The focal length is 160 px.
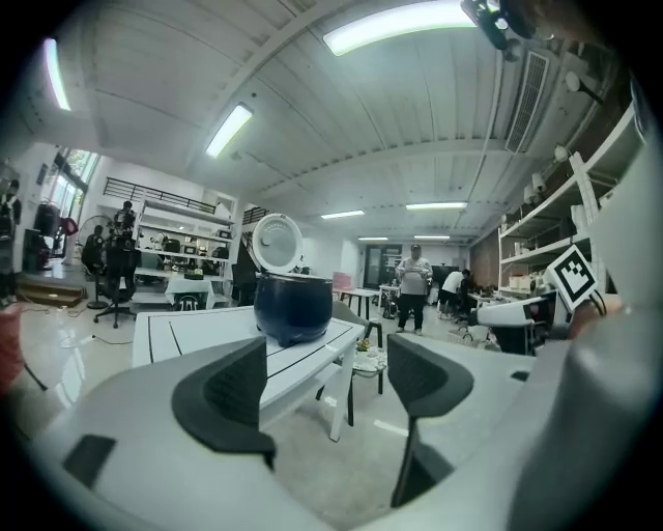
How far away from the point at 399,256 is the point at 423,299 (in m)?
2.868

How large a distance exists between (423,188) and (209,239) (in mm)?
4701

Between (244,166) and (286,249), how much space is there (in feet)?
10.209

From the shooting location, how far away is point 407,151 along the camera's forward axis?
1.867 m

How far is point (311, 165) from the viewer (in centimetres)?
268.3

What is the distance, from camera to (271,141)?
6.697ft

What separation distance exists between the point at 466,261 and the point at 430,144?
510.3cm

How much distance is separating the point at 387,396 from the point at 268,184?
4433mm

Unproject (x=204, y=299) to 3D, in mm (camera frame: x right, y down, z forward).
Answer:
(-2114, 618, 2210)

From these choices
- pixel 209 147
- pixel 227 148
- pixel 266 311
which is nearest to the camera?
pixel 266 311

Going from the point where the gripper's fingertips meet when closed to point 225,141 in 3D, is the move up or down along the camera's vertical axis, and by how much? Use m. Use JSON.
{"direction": "up", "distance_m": 1.661}

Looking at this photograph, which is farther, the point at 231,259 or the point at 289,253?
the point at 231,259

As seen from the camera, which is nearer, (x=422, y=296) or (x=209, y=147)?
(x=209, y=147)

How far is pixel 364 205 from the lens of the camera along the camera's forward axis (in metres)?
4.242

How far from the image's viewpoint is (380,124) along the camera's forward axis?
1593 millimetres

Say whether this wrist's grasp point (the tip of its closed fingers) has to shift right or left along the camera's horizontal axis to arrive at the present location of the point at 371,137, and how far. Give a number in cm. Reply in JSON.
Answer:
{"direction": "right", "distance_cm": 60.5}

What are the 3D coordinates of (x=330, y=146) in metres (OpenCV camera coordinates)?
(0.036, -1.857, 2.151)

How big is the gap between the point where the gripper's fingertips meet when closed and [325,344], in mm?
447

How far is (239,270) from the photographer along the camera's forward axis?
2699 mm

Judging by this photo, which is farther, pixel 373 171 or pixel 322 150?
pixel 373 171

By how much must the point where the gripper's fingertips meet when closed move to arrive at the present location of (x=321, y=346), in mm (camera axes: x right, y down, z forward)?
(-31, 224, 368)

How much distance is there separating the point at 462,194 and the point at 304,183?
3.528 metres

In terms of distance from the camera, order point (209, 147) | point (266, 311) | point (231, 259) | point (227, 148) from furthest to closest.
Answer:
point (231, 259), point (227, 148), point (209, 147), point (266, 311)

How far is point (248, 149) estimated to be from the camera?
2187 mm

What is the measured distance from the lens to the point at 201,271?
7.865ft

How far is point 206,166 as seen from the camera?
2.485 metres

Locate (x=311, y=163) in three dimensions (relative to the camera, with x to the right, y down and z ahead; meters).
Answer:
(-0.327, -1.868, 2.621)
